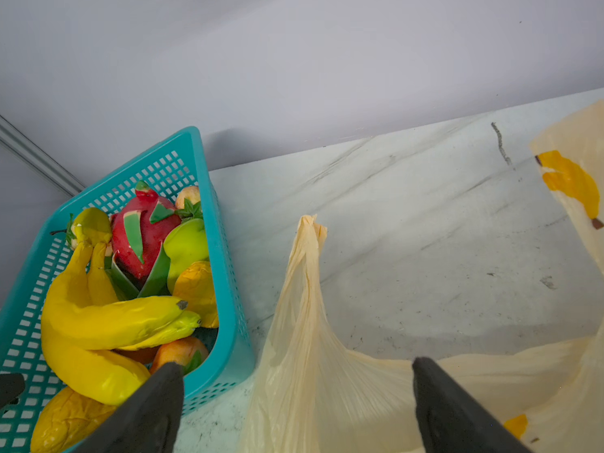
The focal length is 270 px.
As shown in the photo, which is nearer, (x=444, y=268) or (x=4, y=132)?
(x=444, y=268)

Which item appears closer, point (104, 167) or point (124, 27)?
point (124, 27)

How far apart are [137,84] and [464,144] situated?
0.48m

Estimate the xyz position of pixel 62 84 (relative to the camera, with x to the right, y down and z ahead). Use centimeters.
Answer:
(-41.0, -22.8, 44.4)

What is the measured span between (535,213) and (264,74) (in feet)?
1.14

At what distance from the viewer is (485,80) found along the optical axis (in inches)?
13.35

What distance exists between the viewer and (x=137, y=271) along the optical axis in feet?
1.06

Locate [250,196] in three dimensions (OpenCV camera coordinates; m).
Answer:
(-0.080, -0.044, 0.418)

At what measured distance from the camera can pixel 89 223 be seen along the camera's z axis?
32.3 centimetres

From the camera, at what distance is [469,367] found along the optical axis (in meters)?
0.21

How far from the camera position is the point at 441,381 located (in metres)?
0.08

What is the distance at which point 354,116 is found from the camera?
40.0cm

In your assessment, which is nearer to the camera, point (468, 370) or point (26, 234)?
point (468, 370)

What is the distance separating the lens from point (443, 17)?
29.8cm

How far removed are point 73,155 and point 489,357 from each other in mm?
780

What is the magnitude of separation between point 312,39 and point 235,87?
131 mm

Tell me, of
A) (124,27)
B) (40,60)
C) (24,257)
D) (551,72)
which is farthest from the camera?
(24,257)

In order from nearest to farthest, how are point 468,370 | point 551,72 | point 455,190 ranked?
point 468,370 < point 455,190 < point 551,72

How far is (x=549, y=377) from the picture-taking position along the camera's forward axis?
0.630 feet

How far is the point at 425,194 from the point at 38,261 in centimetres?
49.0

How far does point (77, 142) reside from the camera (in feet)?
1.79

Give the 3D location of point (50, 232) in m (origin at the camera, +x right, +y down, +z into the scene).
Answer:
(-0.364, 0.008, 0.381)

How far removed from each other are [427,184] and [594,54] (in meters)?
0.22
